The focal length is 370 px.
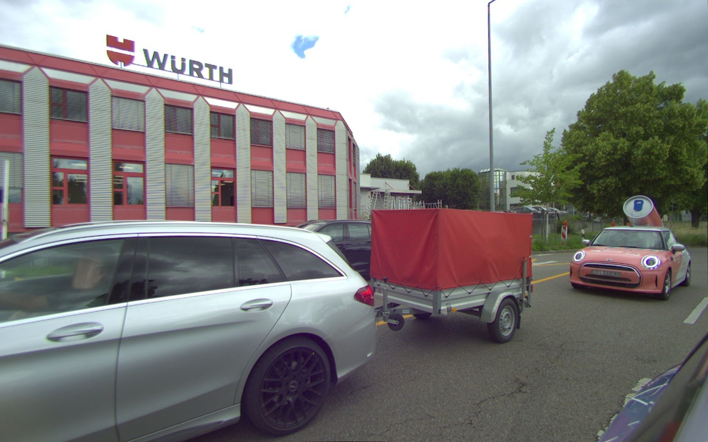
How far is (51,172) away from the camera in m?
18.2

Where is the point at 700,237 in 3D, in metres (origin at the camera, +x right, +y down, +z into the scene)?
(24.94, 1.45, 26.01)

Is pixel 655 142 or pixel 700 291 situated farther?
pixel 655 142

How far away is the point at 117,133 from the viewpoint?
1661 cm

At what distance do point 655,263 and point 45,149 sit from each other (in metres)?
20.3

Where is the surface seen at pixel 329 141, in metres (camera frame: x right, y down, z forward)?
(-1.29, -4.61, 23.23)

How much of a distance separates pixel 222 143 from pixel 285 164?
11.9 ft

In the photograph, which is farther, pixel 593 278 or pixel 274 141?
pixel 274 141

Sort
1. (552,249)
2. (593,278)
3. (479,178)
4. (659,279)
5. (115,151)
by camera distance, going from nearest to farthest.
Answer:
1. (659,279)
2. (593,278)
3. (115,151)
4. (552,249)
5. (479,178)

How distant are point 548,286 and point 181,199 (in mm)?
16205

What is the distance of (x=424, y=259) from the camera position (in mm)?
4216

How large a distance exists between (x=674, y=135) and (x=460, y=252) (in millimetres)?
25287

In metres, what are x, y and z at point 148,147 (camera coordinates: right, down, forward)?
(-9.43, -3.15, 17.16)

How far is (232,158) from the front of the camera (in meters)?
19.6

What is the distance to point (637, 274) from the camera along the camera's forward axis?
279 inches

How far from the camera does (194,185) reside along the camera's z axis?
18.4 metres

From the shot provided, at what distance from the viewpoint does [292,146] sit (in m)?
21.6

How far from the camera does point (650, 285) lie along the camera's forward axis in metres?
6.99

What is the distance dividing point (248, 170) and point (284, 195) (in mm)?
2478

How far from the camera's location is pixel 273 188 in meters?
20.8

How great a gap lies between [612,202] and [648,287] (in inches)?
820

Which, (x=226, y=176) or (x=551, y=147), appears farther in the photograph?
(x=226, y=176)

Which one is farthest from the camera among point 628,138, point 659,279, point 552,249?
point 628,138
